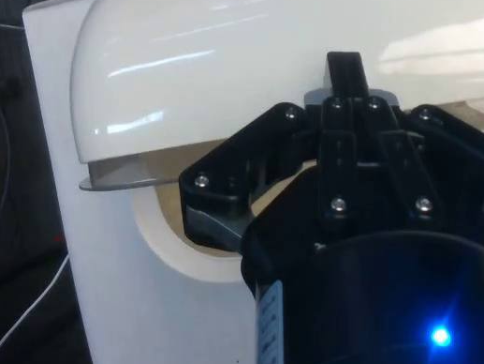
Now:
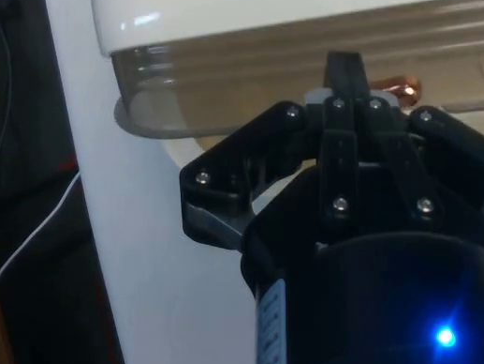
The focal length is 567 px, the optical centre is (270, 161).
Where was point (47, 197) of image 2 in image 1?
[43, 271]
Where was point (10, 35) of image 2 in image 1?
[10, 114]
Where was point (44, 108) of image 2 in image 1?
[41, 183]
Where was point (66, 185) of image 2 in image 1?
[61, 258]
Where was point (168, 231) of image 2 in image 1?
[154, 310]
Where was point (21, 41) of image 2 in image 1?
[19, 120]
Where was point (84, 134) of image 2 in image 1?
[73, 219]
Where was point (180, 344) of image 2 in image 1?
out of view
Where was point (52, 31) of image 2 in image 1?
[44, 125]
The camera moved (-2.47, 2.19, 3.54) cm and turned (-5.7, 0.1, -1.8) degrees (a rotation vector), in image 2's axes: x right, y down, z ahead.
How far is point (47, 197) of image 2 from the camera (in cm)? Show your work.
Same point in image 1: (43, 271)
Lens distortion: small
Without the rotation = (43, 271) rotated by (5.7, -0.1, 1.8) degrees = (43, 206)
Disparity in y = 206 - 197 = 9 px, too small to triangulate
Estimated depth ≈ 139.2 cm
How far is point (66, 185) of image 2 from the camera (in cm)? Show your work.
Same point in image 1: (61, 258)
Lens distortion: small
Without the rotation = (61, 258) rotated by (5.7, -0.1, 1.8) degrees = (60, 194)
Disparity in y = 194 - 185 = 9 px, too small to triangulate
Estimated depth ≈ 137.5 cm
